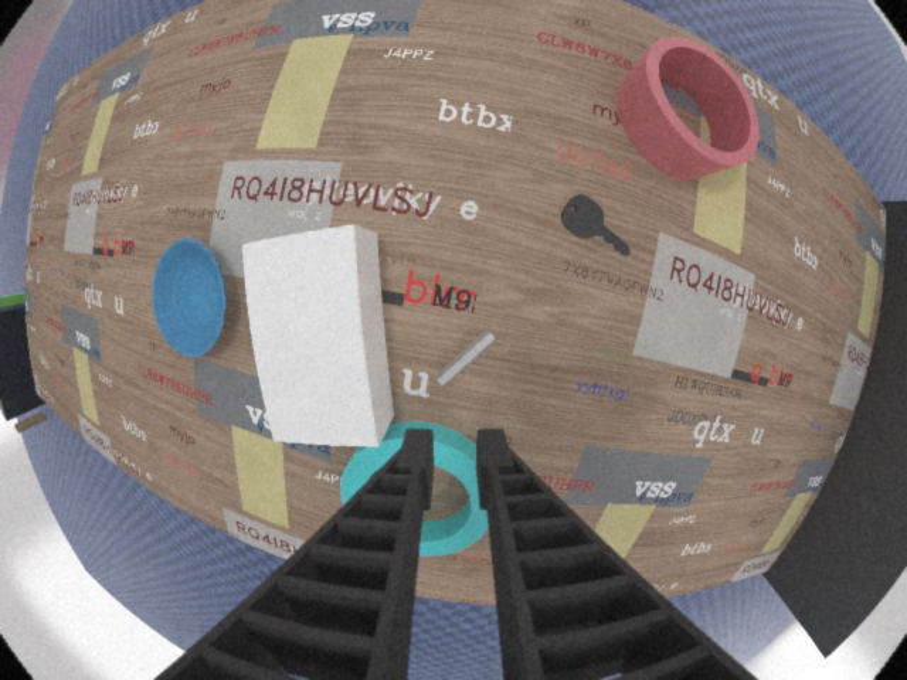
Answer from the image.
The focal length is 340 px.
Would moving the gripper 7 cm in its pointing direction leave it still before the key at (590,221)?
(A) Yes
(B) No
A
What translation of the gripper, in its own frame, lands the fingertips on the box at (319,336)?
(A) left 7.1 cm; down 2.1 cm; forward 7.1 cm
(B) right 7.1 cm; down 2.1 cm; forward 7.1 cm
(C) left 7.1 cm; up 2.1 cm; forward 7.1 cm
(D) right 7.1 cm; up 2.1 cm; forward 7.1 cm
C
What's the planar correction from the current tool axis to the key at (590,221)?
(A) right 8.4 cm; down 8.6 cm
(B) left 8.4 cm; up 8.6 cm
(C) right 8.4 cm; up 8.6 cm
(D) left 8.4 cm; down 8.6 cm
C
What distance is the roll of tape at (448,456) from the robot's fingertips?
(A) 46.1 cm
(B) 28.3 cm
(C) 17.4 cm
(D) 10.7 cm
D
Ignoring left-right and up-down, how far ahead of the fingers along the approach axis is the roll of tape at (710,95)?
(A) 9.1 cm
(B) 18.7 cm
A
how far is the bowl at (189,298) in front of gripper along the direction its pointing
(A) 5.8 cm
(B) 11.9 cm
(C) 2.9 cm
B
how far left or right do the fingers have to go to be in line with the bowl at (189,298)
(A) right 21.2 cm
(B) left 21.2 cm
B
